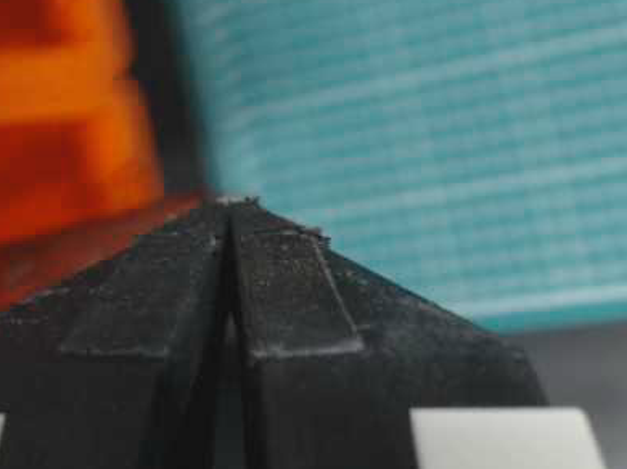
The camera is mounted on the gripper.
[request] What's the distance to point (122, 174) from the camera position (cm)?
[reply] 31.8 cm
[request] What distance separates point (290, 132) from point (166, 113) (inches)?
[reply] 2.5 in
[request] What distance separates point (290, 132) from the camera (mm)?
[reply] 452 mm
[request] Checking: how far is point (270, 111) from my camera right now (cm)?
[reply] 45.4 cm
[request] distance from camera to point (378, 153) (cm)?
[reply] 43.9 cm
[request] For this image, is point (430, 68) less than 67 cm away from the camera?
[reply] yep
